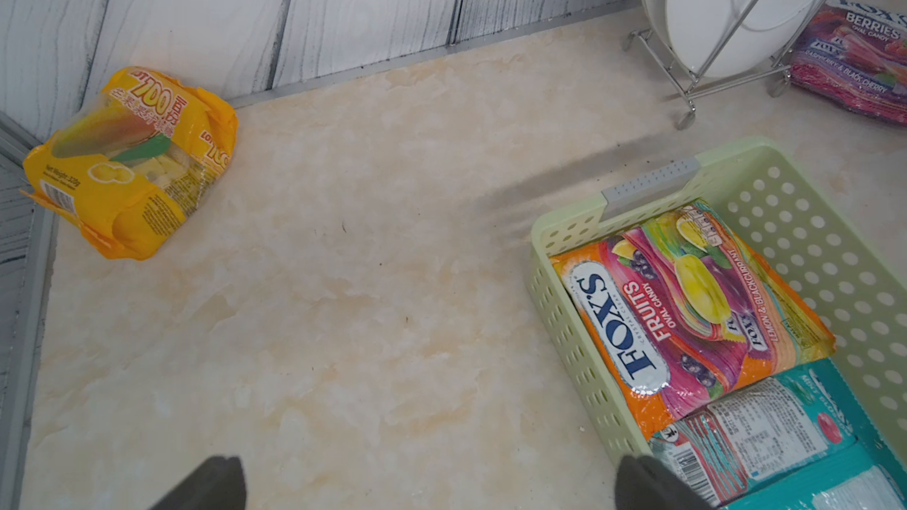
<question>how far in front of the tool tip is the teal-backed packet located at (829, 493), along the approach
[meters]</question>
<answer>0.098 m</answer>
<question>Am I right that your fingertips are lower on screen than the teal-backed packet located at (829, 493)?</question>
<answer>no</answer>
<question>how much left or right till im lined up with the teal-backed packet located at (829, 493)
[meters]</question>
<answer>right by 0.261 m</answer>
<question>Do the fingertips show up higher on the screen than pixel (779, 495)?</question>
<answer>yes</answer>
